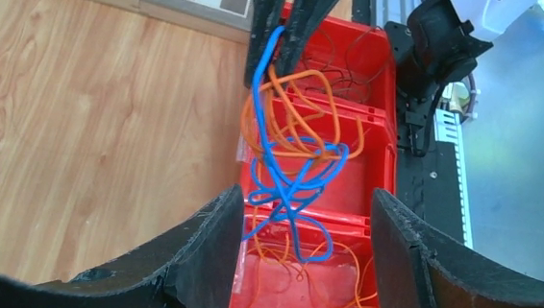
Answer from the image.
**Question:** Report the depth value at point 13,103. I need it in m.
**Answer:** About 0.429 m

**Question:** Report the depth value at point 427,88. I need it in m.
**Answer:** About 0.507 m

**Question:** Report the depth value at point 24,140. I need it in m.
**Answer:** About 0.418 m

